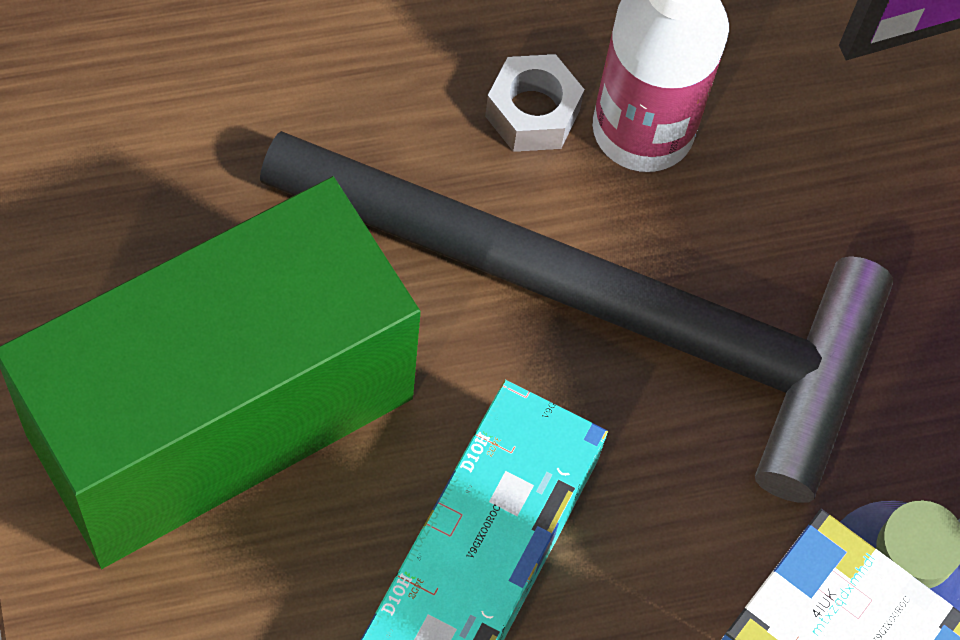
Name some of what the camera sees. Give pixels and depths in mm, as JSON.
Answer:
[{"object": "nut", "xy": [541, 80], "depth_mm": 996}, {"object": "box", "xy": [215, 369], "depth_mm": 836}]

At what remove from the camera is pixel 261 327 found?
0.84 meters

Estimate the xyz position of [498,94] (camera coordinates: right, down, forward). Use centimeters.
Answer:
(0.8, -10.3, 98.1)

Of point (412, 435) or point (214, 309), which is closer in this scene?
point (214, 309)

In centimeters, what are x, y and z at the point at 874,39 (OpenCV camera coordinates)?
(16.9, -12.0, 92.3)

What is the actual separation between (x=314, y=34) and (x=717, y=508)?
11.49 inches

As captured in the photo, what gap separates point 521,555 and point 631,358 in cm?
12.3

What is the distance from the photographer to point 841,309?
0.94m

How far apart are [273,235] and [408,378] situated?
3.74 inches

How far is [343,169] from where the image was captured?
0.96 metres

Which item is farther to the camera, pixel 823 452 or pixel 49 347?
pixel 823 452

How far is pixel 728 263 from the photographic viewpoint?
0.98 meters

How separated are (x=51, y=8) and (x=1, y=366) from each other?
0.24 metres

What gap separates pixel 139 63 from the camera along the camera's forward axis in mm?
999

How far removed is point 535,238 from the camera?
3.116 ft

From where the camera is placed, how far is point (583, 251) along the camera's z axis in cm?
95.4

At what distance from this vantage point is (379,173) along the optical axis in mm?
959

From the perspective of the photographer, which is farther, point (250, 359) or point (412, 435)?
point (412, 435)
